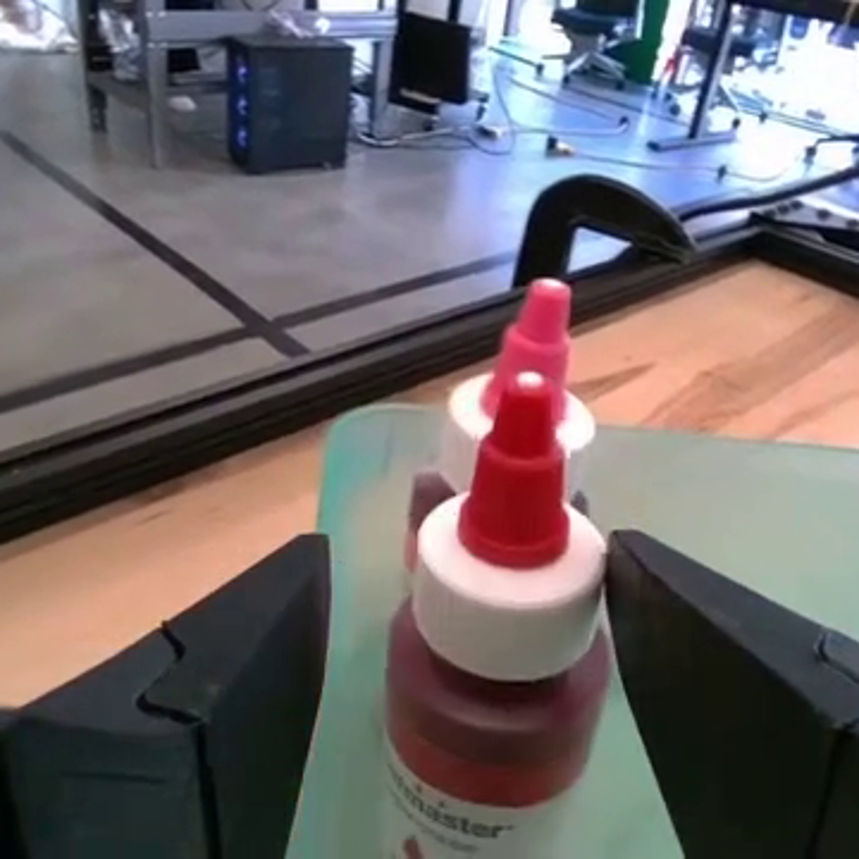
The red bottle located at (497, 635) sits 1.0 centimetres from the gripper's fingertips.
